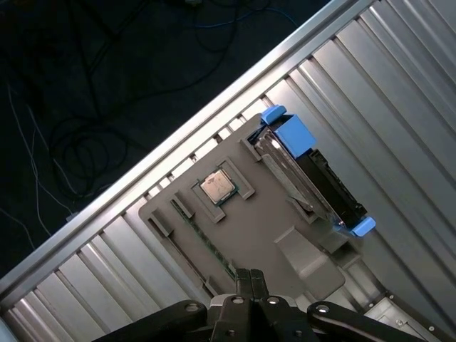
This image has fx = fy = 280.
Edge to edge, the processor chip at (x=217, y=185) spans 33 mm.
